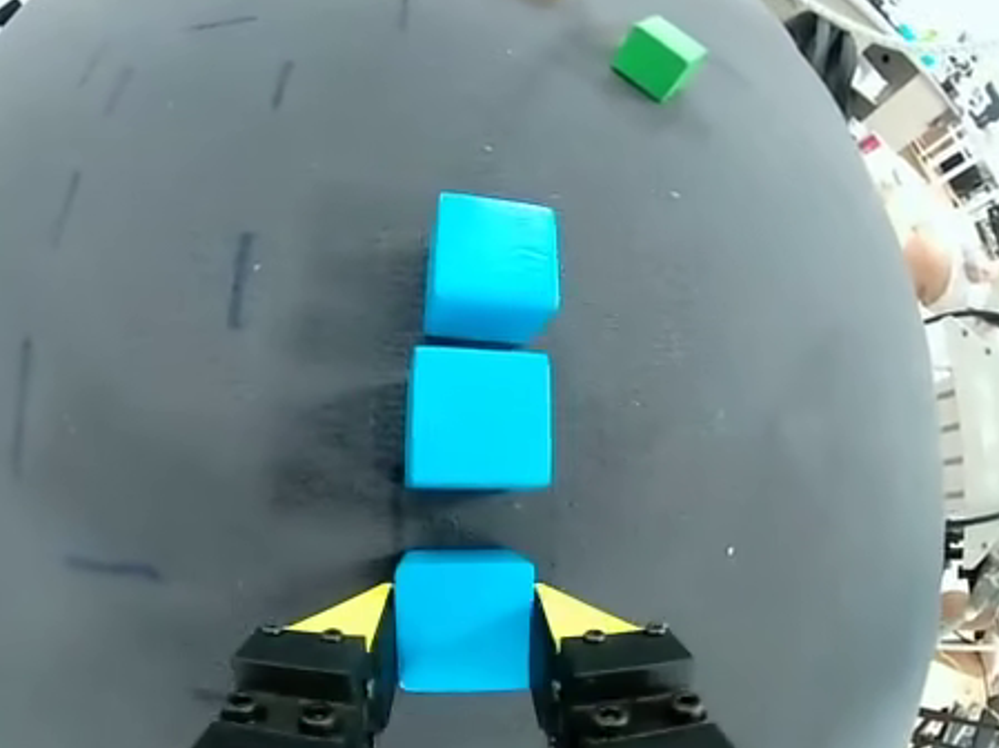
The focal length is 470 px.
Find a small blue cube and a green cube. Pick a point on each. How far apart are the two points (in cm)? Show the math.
Small blue cube: pixel (492, 281), depth ≈ 10.6 cm
Green cube: pixel (659, 56), depth ≈ 14.9 cm
Offset across the image ≈ 15.0 cm
Depth offset = 14.9 − 10.6 = 4.3 cm
Total distance = √(offset across the image² + depth offset²) = √(15.0² + 4.3²) = 15.6 cm
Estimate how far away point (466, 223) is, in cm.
10.8
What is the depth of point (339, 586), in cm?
11.6
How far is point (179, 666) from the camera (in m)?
0.10
